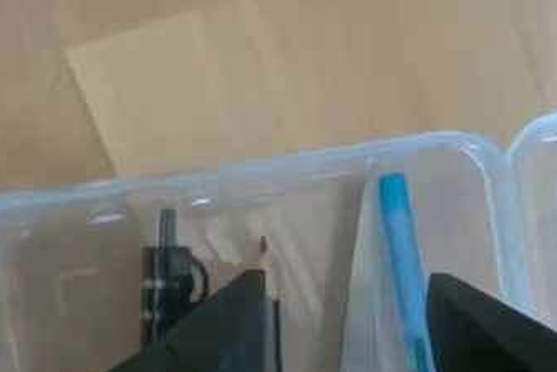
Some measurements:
Prompt: Looking down the gripper's axis, how far ahead of the tips is the black pen at (163, 286)? (Unit: centimetres) Leave out the unit.
Response: 2

Prompt: Looking down the gripper's axis, how far ahead of the tips is the blue pen at (398, 276)? (Unit: centimetres) Leave out the unit.
Response: 4

Prompt: Looking at the image, is the blue pen at (398, 276) situated on the gripper's left or right?
Response: right

